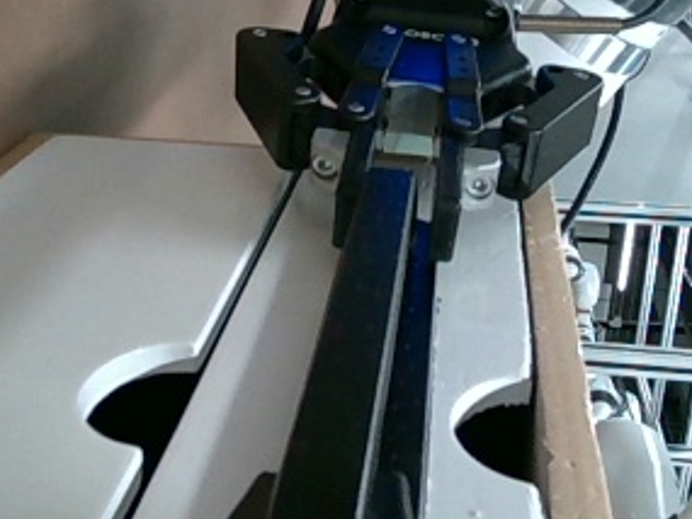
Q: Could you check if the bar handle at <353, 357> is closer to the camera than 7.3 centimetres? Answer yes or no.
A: No
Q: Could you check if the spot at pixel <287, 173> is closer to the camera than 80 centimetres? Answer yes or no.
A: Yes
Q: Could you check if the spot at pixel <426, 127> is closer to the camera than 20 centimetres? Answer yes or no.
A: No
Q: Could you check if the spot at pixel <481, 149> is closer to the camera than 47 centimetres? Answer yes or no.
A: Yes
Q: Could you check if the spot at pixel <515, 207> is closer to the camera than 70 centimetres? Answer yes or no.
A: Yes
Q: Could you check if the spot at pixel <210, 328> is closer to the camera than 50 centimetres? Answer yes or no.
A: Yes
